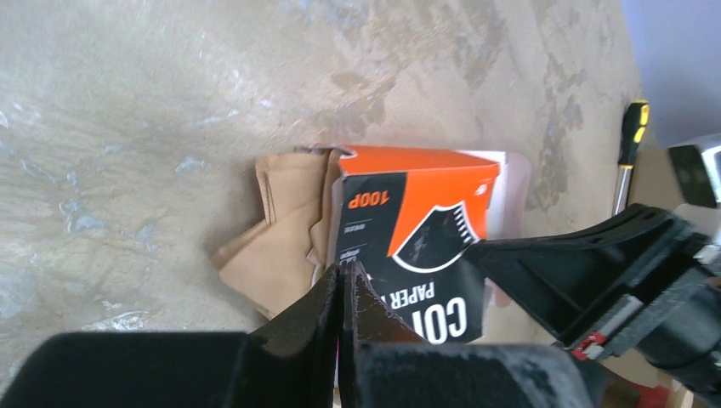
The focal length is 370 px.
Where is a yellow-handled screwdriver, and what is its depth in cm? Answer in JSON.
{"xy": [634, 123], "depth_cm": 54.6}
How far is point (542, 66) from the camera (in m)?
0.379
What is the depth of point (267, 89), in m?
0.195
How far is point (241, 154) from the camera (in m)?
0.191
